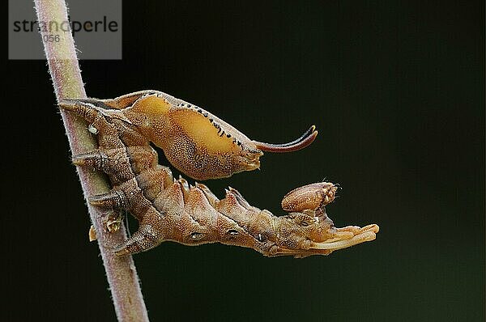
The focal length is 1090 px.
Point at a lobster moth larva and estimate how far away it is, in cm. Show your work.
Position in the image: (198, 161)
Endpoints: (59, 105), (373, 239)
Apparent size = sqrt((373 - 59)**2 + (239 - 105)**2) = 341 px
Real size ~ 4.2 cm
Distance = focal length * real size / apparent size = 1090 * 4.2 / 341 = 13.4 cm
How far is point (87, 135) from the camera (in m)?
0.129
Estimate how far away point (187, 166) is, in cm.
13.5
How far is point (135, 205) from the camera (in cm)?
13.4
